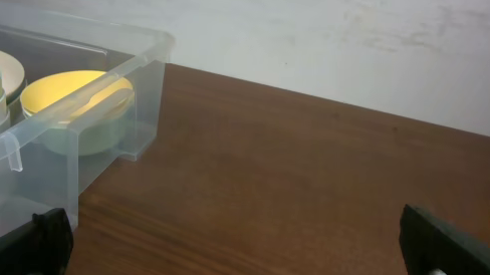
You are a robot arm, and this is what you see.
**Fingertips to the yellow bowl seen at 55,86: how far? (Unit: inches)**
14.8 in

